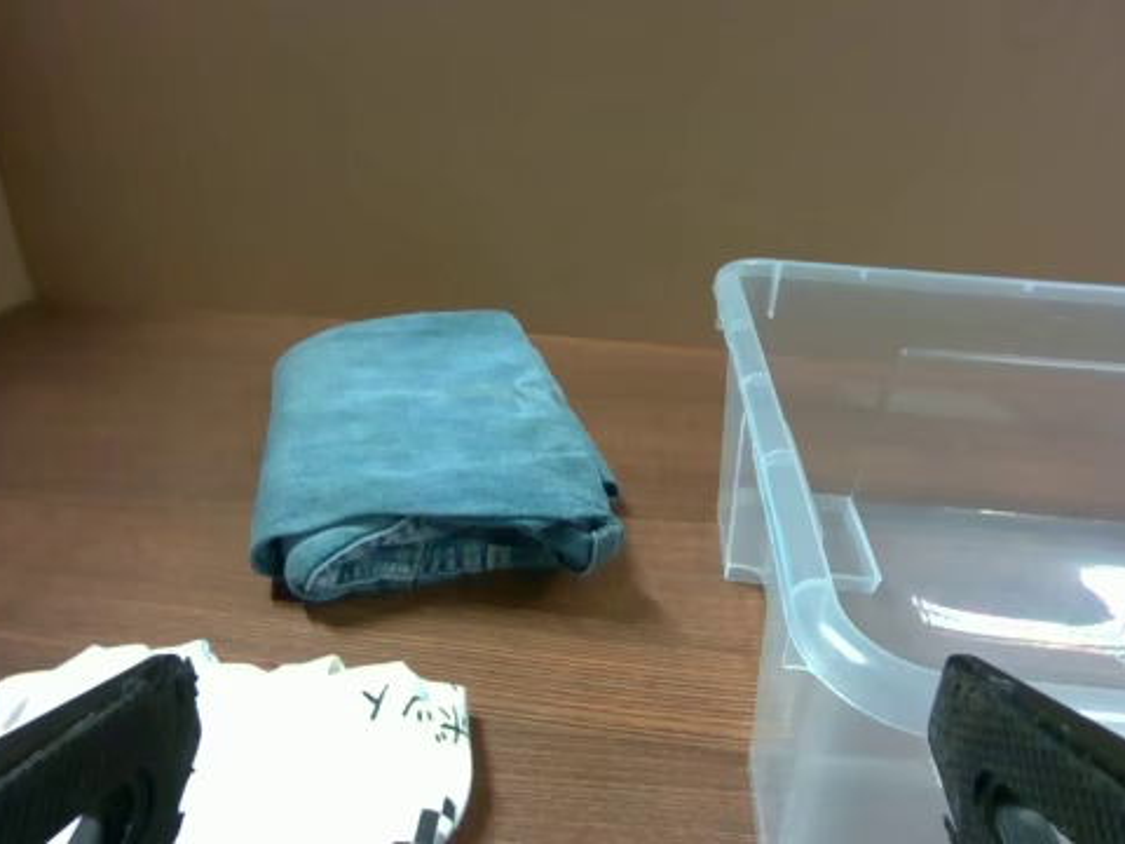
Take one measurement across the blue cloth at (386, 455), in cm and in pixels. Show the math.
True size ≈ 16.3 cm
Endpoints: (262, 470), (584, 433)
Size in the image = √((584 − 262)² + (470 − 433)²) = 324 px
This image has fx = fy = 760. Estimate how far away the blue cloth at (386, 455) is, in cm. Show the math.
Depth = focal length × true size / size in the image = 760 × 16.3 / 324 = 38.2 cm
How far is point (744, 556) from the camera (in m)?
0.37
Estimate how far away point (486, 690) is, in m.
0.31
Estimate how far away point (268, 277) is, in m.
0.62
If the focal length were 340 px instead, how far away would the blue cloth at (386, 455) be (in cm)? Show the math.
Depth = focal length × true size / size in the image = 340 × 16.3 / 324 = 17.1 cm
